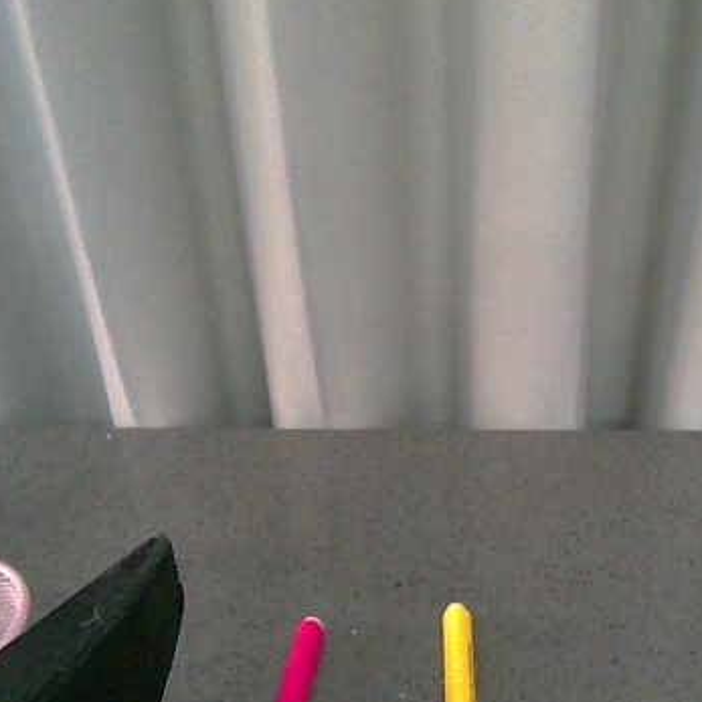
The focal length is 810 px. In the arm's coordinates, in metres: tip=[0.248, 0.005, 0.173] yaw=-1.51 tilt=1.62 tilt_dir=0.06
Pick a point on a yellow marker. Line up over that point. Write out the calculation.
Yellow marker: at (460, 668)
Spot straight below the gripper: below the image
Error right in the image ~ -0.002 m
Error up in the image ~ 0.231 m
Image right, in the arm's axes = (cos(yaw), sin(yaw)) = (cos(-1.51), sin(-1.51)) = (0.061, -0.998)
Image up, in the arm's axes = (-sin(yaw), cos(yaw)) = (0.998, 0.061)
Move = error right * image right + error up * image up = -0.002 * (0.061, -0.998) + 0.231 * (0.998, 0.061) = (0.230, 0.016) m
Goal = tip + move = (0.248, 0.005) + (0.230, 0.016) = (0.478, 0.021) m
Length of the move = sqrt(0.230**2 + 0.016**2) = 0.231 m
Already lined up (within 0.02 m)? 0.231 >= 0.02, so no
